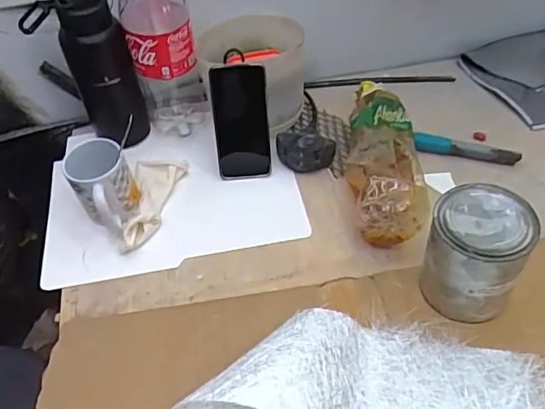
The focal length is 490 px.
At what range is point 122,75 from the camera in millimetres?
712

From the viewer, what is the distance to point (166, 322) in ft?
1.950

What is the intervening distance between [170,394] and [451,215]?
36.6 cm

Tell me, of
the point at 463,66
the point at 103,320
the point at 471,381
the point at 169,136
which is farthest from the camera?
the point at 463,66

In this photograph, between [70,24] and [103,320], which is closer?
[103,320]

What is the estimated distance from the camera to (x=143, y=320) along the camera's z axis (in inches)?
23.39

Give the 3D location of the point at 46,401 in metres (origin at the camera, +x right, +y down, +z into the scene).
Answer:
(-0.248, 0.215, 0.538)

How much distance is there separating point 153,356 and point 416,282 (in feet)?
1.101

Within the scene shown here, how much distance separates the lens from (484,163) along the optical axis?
761 millimetres

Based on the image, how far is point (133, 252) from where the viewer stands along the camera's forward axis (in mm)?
664

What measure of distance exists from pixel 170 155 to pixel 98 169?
0.456 feet

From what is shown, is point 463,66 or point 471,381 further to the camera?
point 463,66

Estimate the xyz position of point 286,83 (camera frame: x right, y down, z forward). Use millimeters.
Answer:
(22, -185, 749)

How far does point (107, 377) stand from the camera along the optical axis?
1.833 ft

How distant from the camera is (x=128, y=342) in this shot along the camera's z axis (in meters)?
0.580

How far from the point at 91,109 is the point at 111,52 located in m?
0.134

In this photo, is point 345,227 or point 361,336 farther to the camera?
point 345,227

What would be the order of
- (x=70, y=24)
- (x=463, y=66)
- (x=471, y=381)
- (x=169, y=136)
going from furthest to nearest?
(x=463, y=66)
(x=169, y=136)
(x=70, y=24)
(x=471, y=381)

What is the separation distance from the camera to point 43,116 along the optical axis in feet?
2.702

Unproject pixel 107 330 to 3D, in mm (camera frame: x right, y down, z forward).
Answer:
(-197, 151, 587)

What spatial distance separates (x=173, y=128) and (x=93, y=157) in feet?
0.596

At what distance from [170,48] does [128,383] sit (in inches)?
17.18

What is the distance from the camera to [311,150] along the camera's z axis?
0.729 m
